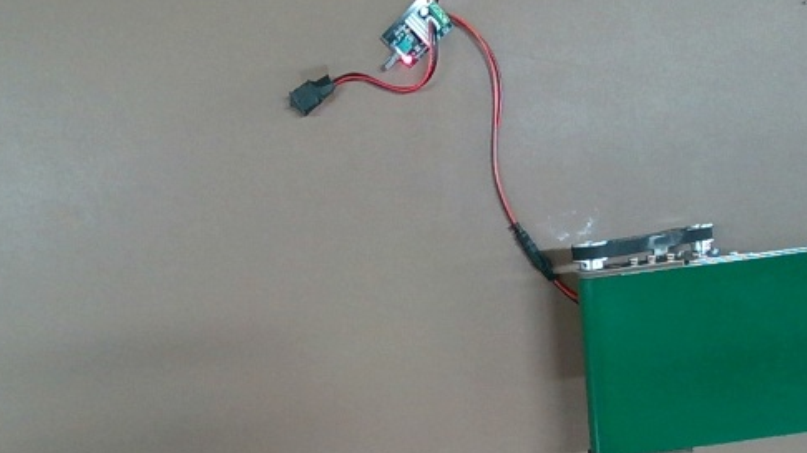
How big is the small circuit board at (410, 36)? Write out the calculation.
True span ~ 6.3 cm
Endpoints: (384, 64), (440, 7)
Apparent span = sqrt((440 - 384)**2 + (64 - 7)**2) = 80 px
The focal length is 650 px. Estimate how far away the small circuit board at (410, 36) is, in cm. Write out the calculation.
Depth = focal length * true span / apparent span = 650 * 6.3 / 80 = 51.2 cm
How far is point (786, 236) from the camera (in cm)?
56.0
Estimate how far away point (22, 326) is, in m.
0.572
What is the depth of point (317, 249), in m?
0.562
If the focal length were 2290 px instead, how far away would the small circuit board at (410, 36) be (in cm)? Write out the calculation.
Depth = focal length * true span / apparent span = 2290 * 6.3 / 80 = 180.3 cm
